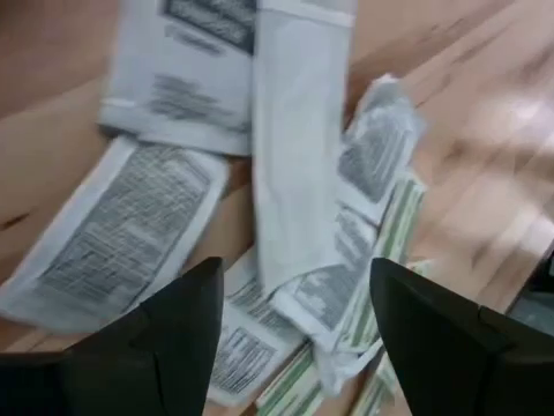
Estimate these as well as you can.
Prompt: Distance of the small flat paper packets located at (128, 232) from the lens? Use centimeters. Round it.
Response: Close to 9 cm.

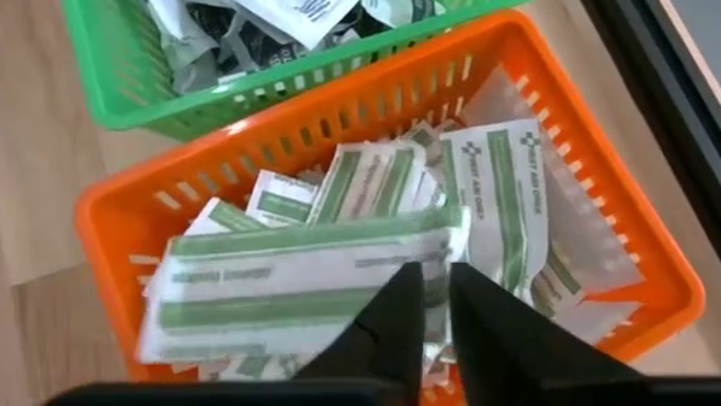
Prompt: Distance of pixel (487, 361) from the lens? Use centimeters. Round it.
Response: Close to 7 cm.

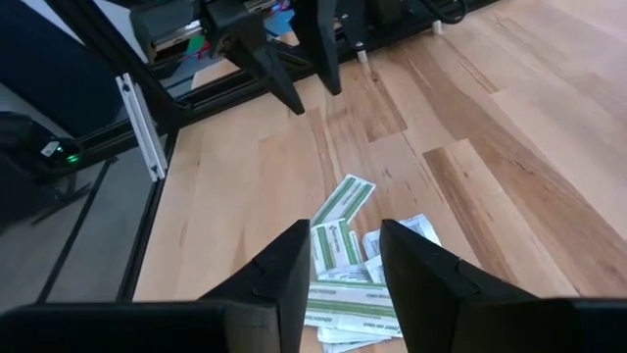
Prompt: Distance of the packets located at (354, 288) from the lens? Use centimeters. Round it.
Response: Close to 24 cm.

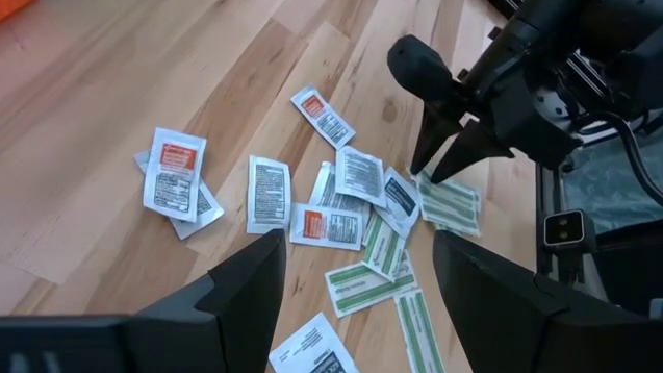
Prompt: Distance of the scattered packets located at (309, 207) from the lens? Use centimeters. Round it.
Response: Close to 27 cm.

